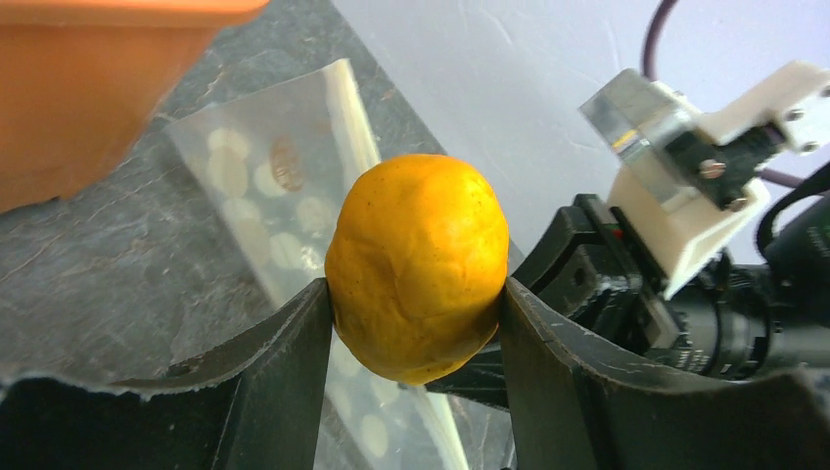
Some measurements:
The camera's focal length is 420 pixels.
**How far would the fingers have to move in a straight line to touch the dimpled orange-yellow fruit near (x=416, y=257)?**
About 4.1 cm from the dimpled orange-yellow fruit near (x=416, y=257).

